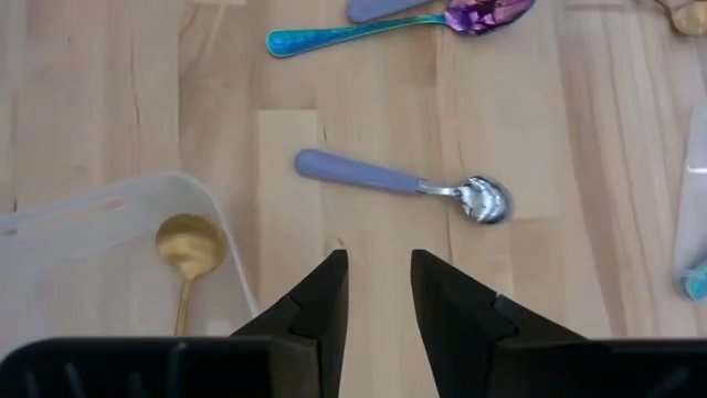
Prompt: To move the gold spoon near (187, 253) onto the spot of the lavender handle near (398, 181) by the shortest path, which way does it go in the image, left or right?
Response: right

Prompt: After mirroring the image top-to-bottom, which would appear higher, the gold spoon near (187, 253) or the lavender handle near (398, 181)?
Response: the gold spoon

Prompt: If I widen the canvas only on the side where the gold spoon near (187, 253) lies relative to the gripper, do I extend the left or right edge?
Response: left

